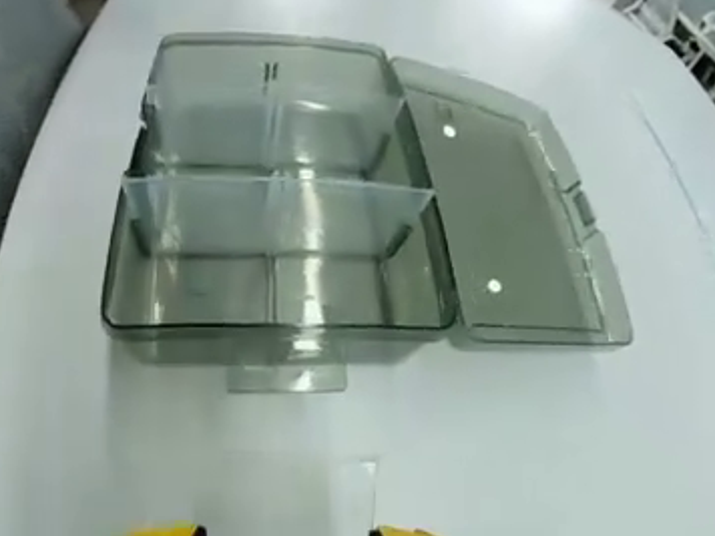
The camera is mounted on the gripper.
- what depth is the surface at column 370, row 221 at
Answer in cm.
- Around 16.9 centimetres
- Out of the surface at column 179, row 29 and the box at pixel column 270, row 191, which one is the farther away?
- The surface at column 179, row 29
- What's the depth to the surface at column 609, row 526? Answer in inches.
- Around 6.5 inches
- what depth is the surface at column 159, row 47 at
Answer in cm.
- Around 17.3 centimetres
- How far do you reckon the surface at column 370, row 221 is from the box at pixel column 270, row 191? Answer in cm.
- Around 4.3 centimetres
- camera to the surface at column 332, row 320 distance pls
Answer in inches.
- Around 6.9 inches
